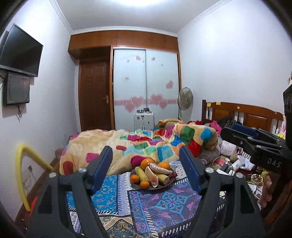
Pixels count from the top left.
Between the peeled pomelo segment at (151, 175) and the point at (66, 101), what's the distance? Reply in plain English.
approx 237.2 centimeters
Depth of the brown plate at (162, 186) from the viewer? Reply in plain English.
About 36.3 centimeters.
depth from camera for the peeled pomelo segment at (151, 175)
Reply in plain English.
39.4 centimeters or so.
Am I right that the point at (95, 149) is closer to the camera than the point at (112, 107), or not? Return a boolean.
True
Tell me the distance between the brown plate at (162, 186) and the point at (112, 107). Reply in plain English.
Straight line: 195.2 centimeters.
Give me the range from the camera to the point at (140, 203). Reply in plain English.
The depth is 29.5 centimeters.
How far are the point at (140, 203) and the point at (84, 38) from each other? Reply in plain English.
Straight line: 279.3 centimeters.
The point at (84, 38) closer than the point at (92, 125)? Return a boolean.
True
